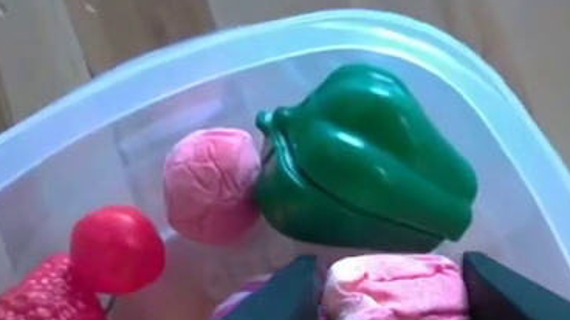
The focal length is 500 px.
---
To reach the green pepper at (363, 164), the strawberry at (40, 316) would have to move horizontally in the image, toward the right.
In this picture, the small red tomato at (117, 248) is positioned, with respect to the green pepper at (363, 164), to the left.
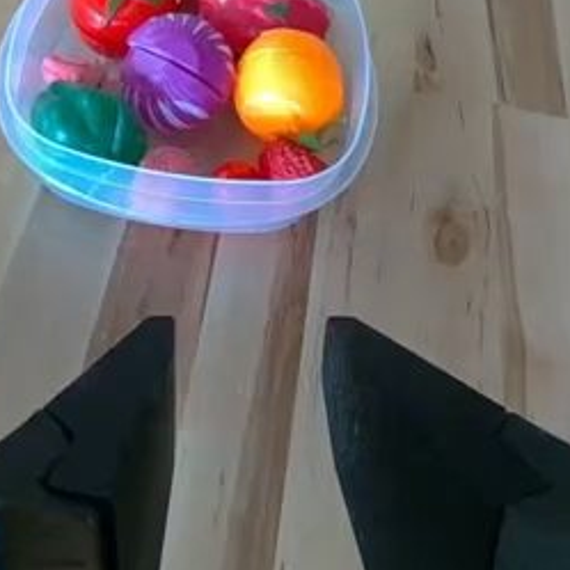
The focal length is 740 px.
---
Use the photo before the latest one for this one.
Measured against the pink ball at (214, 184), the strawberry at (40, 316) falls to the left in the image.
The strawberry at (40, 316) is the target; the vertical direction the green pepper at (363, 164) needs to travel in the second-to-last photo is down.
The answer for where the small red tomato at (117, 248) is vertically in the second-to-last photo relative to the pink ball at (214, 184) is down.
